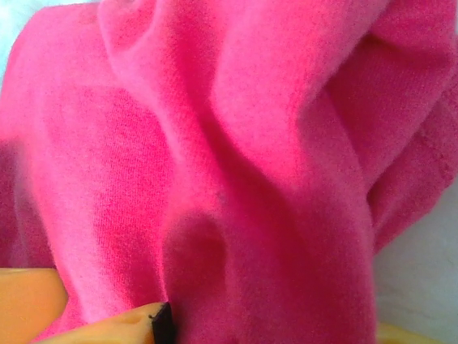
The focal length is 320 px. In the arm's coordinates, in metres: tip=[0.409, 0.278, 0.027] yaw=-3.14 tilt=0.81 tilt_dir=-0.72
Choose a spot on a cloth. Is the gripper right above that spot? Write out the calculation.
Cloth: at (218, 158)
Spot straight below the gripper: (235, 318)
Offset right in the picture ≈ 0.010 m (measured in the arm's xy plane; from this camera angle, the point appears left of the landing spot)
Offset up in the picture ≈ 0.044 m
Picture right, in the arm's axes = (cos(yaw), sin(yaw)) = (cos(-3.14), sin(-3.14)) = (-1.000, -0.002)
Picture up, in the arm's axes = (-sin(yaw), cos(yaw)) = (0.002, -1.000)
Move = offset right × picture right + offset up × picture up = 0.010 × (-1.000, -0.002) + 0.044 × (0.002, -1.000) = (-0.010, -0.044) m
Target = tip + move = (0.409, 0.278) + (-0.010, -0.044) = (0.399, 0.234) m
Length of the move = √((-0.010)² + (-0.044)²) = 0.045 m
Lined up (within 0.02 m)? 0.045 ≥ 0.02, so no
